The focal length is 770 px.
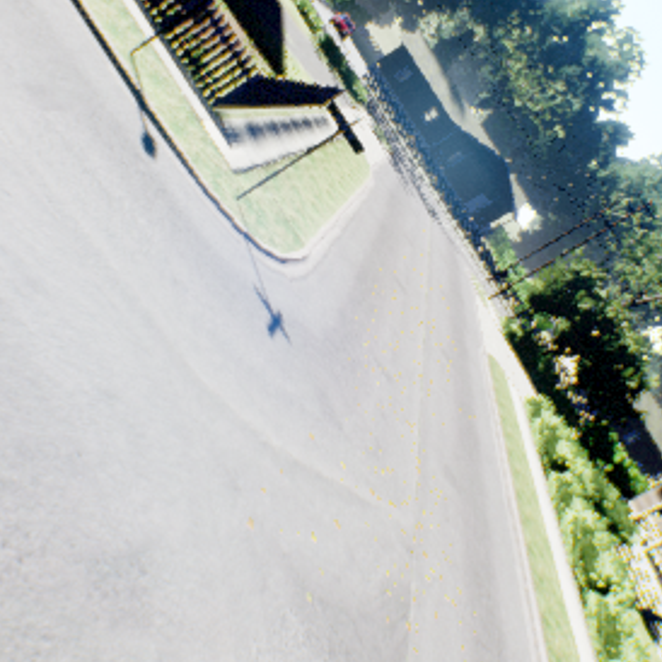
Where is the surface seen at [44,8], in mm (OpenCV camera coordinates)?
(-4076, -4628, 10579)

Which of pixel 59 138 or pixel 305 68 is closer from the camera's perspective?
pixel 59 138

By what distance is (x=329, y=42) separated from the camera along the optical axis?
44.2m

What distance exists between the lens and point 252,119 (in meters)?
17.9

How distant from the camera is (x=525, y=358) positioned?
158ft

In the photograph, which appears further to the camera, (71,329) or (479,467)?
(479,467)

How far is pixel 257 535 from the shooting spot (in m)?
8.55

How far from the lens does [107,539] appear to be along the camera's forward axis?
6.44 metres

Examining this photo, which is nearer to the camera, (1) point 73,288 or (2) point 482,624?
(1) point 73,288

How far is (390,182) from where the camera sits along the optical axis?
122 ft

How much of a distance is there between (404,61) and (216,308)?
69.8 meters

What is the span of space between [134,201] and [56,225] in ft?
6.78

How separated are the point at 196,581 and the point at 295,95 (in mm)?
16637

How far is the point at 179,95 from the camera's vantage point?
45.1 ft

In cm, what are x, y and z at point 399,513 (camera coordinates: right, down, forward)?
(113, 277, 1294)

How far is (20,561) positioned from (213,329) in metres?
4.85

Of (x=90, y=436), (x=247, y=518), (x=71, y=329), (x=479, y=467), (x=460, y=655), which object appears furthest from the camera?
(x=479, y=467)

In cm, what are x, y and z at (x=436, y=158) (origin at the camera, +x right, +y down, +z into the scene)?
(1079, -1797, 7668)

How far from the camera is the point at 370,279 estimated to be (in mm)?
20756

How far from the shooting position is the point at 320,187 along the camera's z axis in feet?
67.9

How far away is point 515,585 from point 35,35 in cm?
1410

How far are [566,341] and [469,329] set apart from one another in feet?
54.1

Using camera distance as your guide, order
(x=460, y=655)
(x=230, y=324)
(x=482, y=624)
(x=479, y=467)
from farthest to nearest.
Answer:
1. (x=479, y=467)
2. (x=482, y=624)
3. (x=460, y=655)
4. (x=230, y=324)
